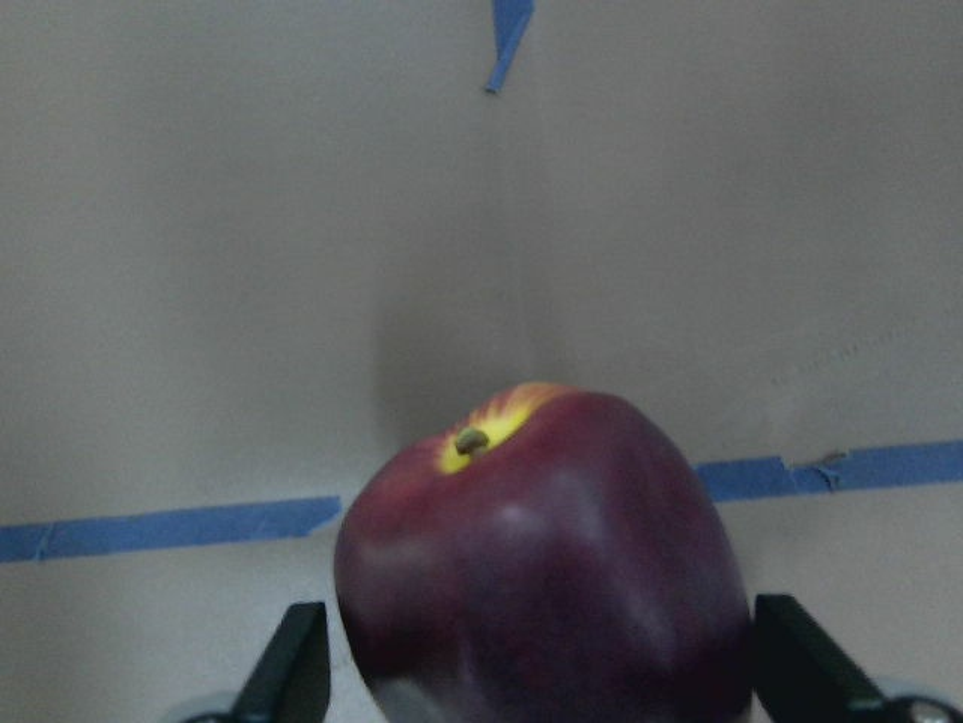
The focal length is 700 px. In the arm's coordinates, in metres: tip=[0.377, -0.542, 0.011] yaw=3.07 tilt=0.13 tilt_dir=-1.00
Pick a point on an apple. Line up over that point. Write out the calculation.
Apple: pixel (542, 558)
Going straight down, the gripper lands at: (536, 615)
Error right in the image ≈ 0.002 m
Error up in the image ≈ 0.023 m
Image right, in the arm's axes = (cos(yaw), sin(yaw)) = (cos(3.07), sin(3.07)) = (-0.997, 0.072)
Image up, in the arm's axes = (-sin(yaw), cos(yaw)) = (-0.072, -0.997)
Move = error right × image right + error up × image up = 0.002 × (-0.997, 0.072) + 0.023 × (-0.072, -0.997) = (-0.004, -0.023) m
Target = tip + move = (0.377, -0.542) + (-0.004, -0.023) = (0.373, -0.565) m
Length of the move = √((-0.004)² + (-0.023)²) = 0.023 m
Lined up before moving (within 0.02 m)? 0.023 ≥ 0.02, so no
